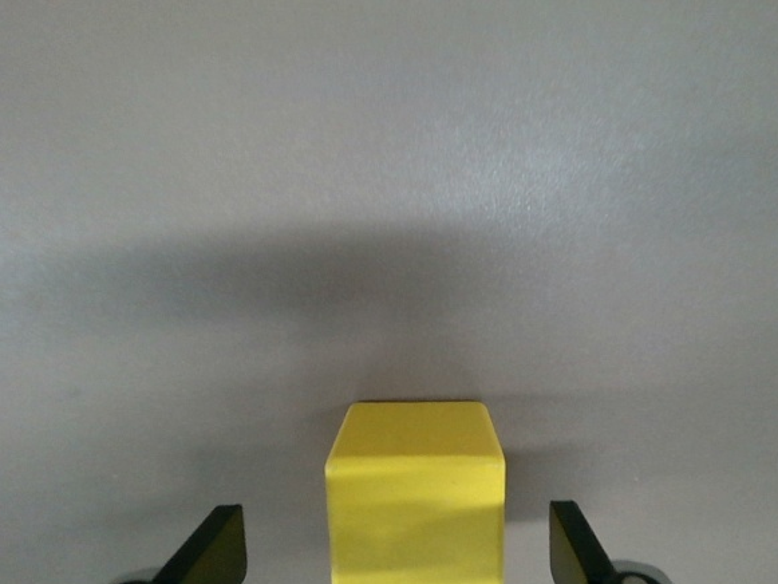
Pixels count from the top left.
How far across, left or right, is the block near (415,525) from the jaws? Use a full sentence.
The off-center distance of the block near (415,525) from the gripper centerline is 6 mm to the right.
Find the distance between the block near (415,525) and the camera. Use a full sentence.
Measured from the camera, the block near (415,525) is 146 mm away.
